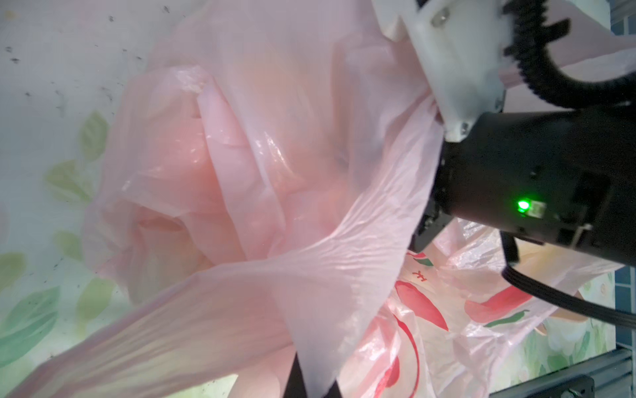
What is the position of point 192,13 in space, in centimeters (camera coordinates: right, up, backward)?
(-9.2, 15.1, -17.7)

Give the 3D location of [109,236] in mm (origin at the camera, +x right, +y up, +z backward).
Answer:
(-141, -13, -157)

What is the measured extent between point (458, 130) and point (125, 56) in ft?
0.731

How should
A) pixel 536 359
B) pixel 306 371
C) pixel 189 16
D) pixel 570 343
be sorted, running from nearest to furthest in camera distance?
pixel 306 371
pixel 189 16
pixel 536 359
pixel 570 343

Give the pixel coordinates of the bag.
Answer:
[240, 155]

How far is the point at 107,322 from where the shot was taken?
0.155 meters

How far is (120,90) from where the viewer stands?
16.1 cm

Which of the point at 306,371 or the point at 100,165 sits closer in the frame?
the point at 306,371

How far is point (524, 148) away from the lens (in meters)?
0.078

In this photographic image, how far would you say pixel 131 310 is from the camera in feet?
0.525

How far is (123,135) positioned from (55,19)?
0.258ft

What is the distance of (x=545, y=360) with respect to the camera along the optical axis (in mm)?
364

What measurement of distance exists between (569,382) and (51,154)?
2.381 feet

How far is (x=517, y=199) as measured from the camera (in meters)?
0.080

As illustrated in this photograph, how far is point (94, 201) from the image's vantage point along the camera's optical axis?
15.4 cm

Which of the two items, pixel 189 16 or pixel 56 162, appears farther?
pixel 189 16

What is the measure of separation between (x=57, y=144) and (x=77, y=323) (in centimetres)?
11.3

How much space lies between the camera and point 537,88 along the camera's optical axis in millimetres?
89
